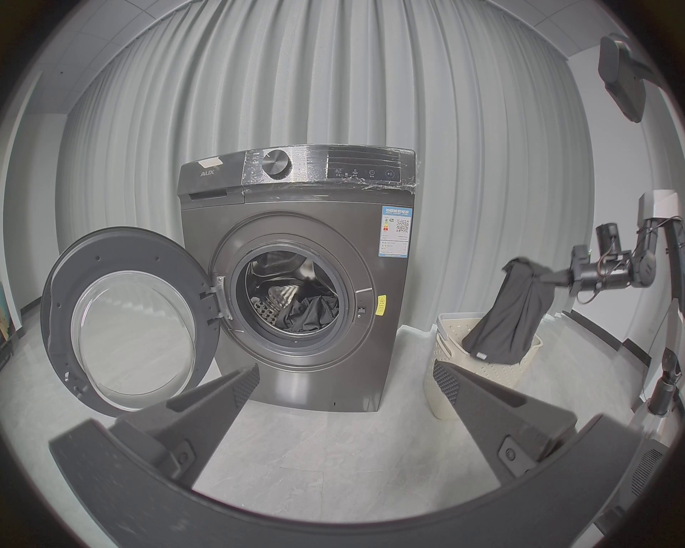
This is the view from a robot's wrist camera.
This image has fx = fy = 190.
Input: How much farther from the viewer is pixel (406, 301) than pixel (266, 422), in inches?
Output: approximately 22.7 inches
Input: What is the depth value of pixel (288, 273), in inches?
Output: approximately 28.8 inches
Input: camera to pixel (478, 186) longer than camera to pixel (349, 307)?
Output: yes
Input: is pixel (502, 205) further away than 20 inches from cam
Output: yes
Input: how far apart pixel (266, 422) and pixel (502, 205)
[inches]
Output: approximately 61.5 inches
Input: Report the depth value at pixel (197, 218). [inches]
Output: approximately 15.4 inches
Input: How far off is pixel (288, 273) from pixel (478, 186), in inches?
Output: approximately 42.2 inches
